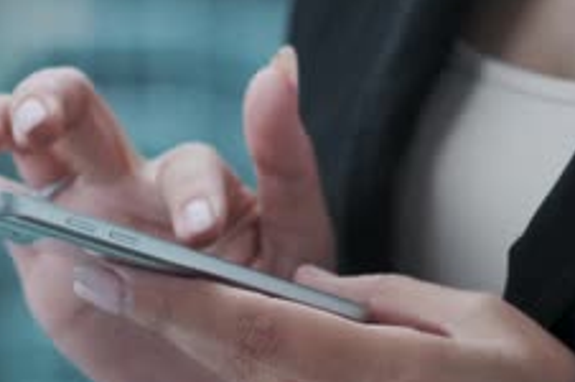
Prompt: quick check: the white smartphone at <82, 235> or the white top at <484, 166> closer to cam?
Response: white smartphone

